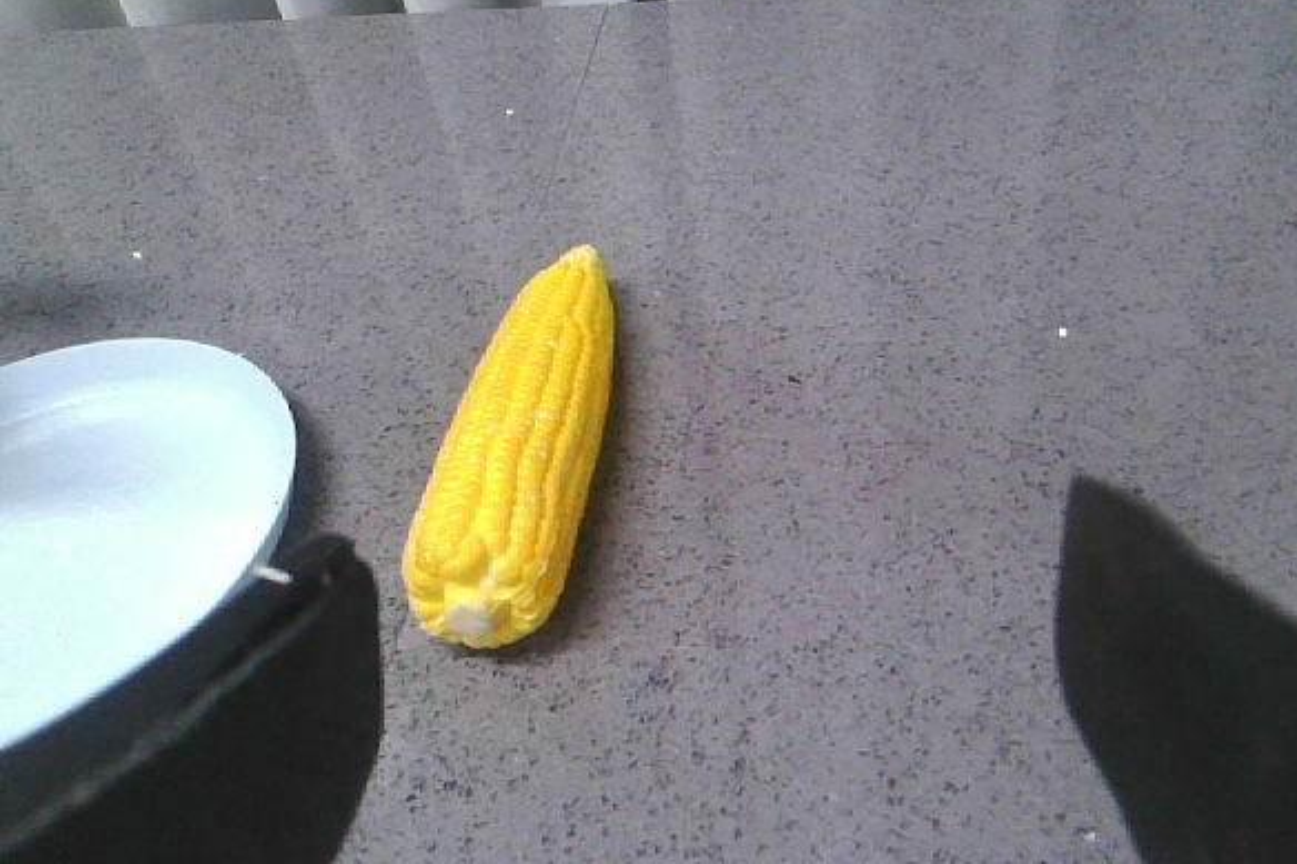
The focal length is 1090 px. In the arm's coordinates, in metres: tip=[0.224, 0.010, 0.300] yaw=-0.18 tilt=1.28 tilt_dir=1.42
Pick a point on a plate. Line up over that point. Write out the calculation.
Plate: pixel (145, 447)
Where the gripper would land: below the picture
Error right in the picture ≈ -0.235 m
Error up in the picture ≈ 0.224 m
Picture right, in the arm's axes = (cos(yaw), sin(yaw)) = (cos(-0.18), sin(-0.18)) = (0.984, -0.179)
Picture up, in the arm's axes = (-sin(yaw), cos(yaw)) = (0.179, 0.984)
Move = error right × picture right + error up × picture up = -0.235 × (0.984, -0.179) + 0.224 × (0.179, 0.984) = (-0.191, 0.262) m
Target = tip + move = (0.224, 0.010) + (-0.191, 0.262) = (0.033, 0.272) m
Length of the move = √((-0.191)² + 0.262²) = 0.324 m
Already lined up (within 0.02 m)? 0.324 ≥ 0.02, so no
